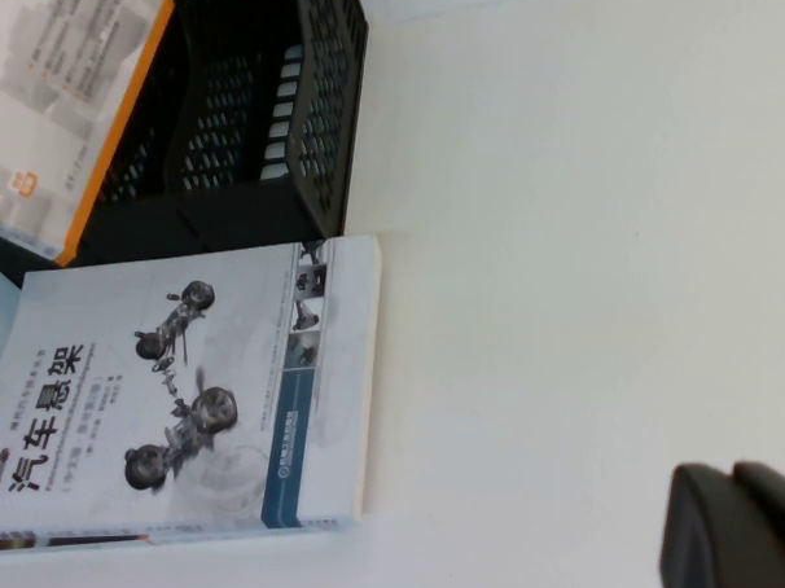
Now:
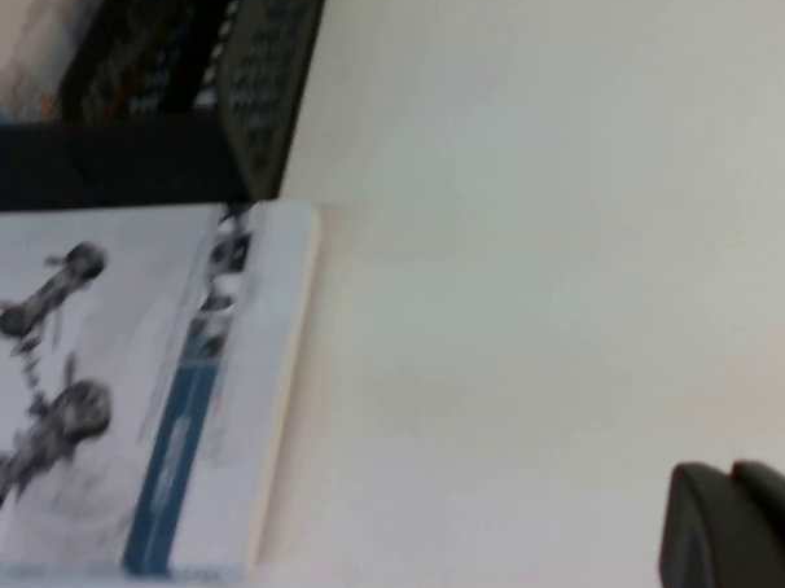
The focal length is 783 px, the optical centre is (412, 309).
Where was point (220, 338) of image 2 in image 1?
[313, 349]
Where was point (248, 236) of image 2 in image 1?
[324, 267]
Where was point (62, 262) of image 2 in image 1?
[180, 298]
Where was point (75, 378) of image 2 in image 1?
[205, 386]
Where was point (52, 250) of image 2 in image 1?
[171, 289]
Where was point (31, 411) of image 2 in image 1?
[175, 413]
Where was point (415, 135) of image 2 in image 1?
[447, 169]
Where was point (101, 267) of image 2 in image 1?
[211, 300]
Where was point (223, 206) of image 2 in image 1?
[301, 245]
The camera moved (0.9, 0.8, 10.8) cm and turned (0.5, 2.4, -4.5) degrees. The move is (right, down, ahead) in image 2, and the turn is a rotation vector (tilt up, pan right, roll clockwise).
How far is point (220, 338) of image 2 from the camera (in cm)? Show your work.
In image 1: (313, 349)
Lens distortion: small
Without the rotation = (313, 349) rotated by (-0.5, -2.4, 4.5) degrees = (276, 347)
Parallax in x = 276 - 220 = 56 px
Pixels from centre = 276 - 412 = -136 px
Depth = (focal length · move right - pixels from centre · move ahead) / parallax = (783 · 0.9 - (-136) · 10.8) / 56 = (704.7 - (-1468.8)) / 56 = 2173.5 / 56 = 38.8 cm
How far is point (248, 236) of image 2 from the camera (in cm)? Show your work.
In image 1: (324, 267)
Lens distortion: small
Without the rotation = (324, 267) rotated by (-0.5, -2.4, 4.5) degrees = (294, 266)
Parallax in x = 294 - 248 = 46 px
Pixels from centre = 294 - 412 = -118 px
Depth = (focal length · move right - pixels from centre · move ahead) / parallax = (783 · 0.9 - (-118) · 10.8) / 46 = (704.7 - (-1274.4)) / 46 = 1979.1 / 46 = 43.0 cm
